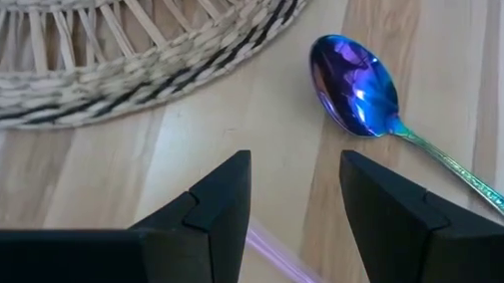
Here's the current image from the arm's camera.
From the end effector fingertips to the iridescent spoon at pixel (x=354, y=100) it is 68 millimeters.
